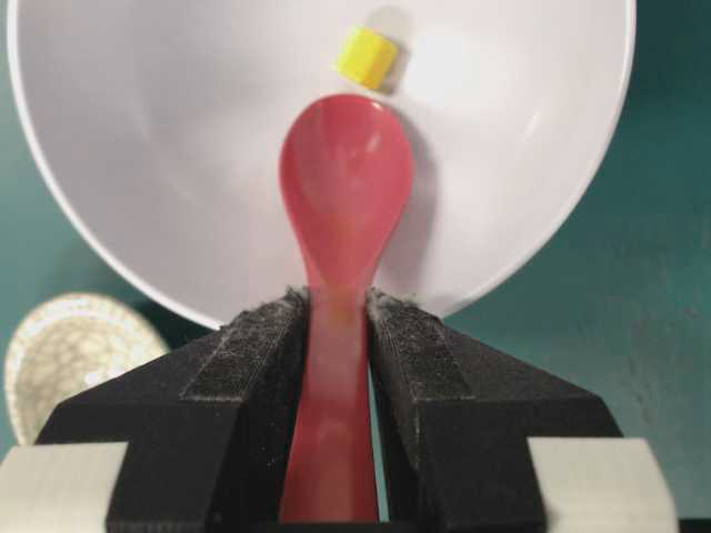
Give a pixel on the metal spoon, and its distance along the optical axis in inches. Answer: I don't see the metal spoon anywhere in the frame.
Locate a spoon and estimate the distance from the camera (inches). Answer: <343, 188>, 7.5in
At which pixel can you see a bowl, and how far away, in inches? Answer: <168, 134>, 8.1in
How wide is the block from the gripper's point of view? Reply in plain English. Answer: 0.6in wide.
